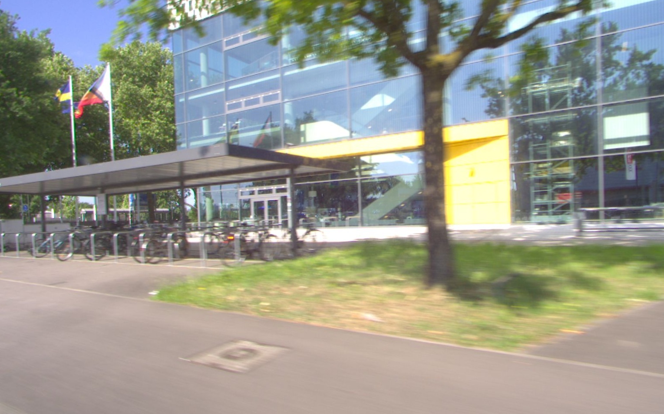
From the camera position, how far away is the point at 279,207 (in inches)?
1181

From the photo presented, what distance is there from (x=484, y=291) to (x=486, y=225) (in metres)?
16.7

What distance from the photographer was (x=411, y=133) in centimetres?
2370

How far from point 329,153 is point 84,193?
1327cm

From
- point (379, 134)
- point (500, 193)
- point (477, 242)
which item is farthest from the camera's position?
point (379, 134)

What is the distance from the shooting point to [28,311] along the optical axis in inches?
263

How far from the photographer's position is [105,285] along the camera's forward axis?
880 cm

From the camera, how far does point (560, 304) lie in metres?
5.56

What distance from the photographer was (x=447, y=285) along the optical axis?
653cm

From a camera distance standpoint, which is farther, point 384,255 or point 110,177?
point 110,177

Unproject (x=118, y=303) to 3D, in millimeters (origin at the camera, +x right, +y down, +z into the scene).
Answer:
(-3428, 1502, 6970)

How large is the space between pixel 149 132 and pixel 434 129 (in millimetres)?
44126

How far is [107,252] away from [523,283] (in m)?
12.1

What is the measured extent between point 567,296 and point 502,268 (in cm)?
212

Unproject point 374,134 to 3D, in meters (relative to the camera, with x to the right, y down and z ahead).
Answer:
(2.50, -4.05, 24.95)

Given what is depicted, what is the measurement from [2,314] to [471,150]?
67.4ft

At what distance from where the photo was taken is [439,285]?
6.54 meters

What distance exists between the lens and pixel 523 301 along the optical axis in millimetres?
5530

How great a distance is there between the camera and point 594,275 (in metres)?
7.09

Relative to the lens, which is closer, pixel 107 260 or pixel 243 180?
pixel 107 260

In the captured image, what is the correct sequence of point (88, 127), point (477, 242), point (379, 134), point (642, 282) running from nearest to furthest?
point (642, 282)
point (477, 242)
point (379, 134)
point (88, 127)

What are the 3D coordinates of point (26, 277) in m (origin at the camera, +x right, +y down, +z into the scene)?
(-7.15, 1.61, 10.27)

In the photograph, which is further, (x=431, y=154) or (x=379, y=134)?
(x=379, y=134)
